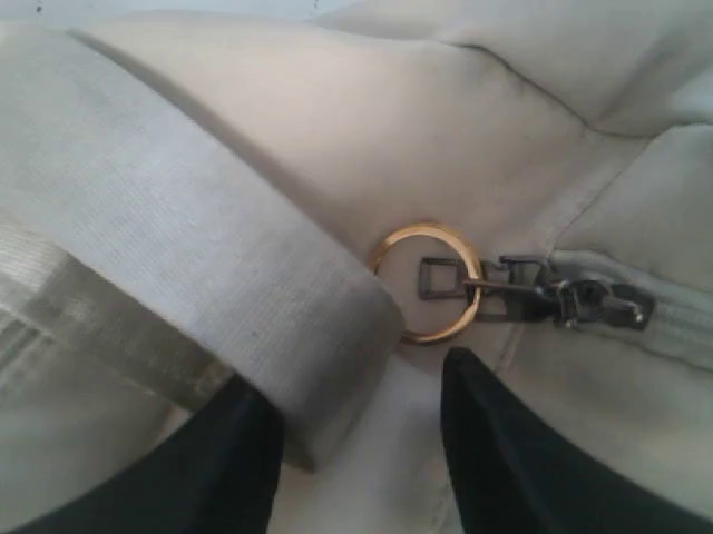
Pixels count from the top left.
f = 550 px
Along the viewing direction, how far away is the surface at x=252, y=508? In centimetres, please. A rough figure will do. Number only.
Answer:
9
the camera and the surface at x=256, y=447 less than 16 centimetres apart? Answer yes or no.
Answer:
Yes
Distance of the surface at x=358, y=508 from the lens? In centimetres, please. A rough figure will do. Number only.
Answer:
13
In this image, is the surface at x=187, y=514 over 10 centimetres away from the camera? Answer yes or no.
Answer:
No
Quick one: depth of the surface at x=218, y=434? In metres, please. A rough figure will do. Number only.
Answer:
0.08
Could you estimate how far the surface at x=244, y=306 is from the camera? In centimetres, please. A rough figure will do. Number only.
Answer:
10
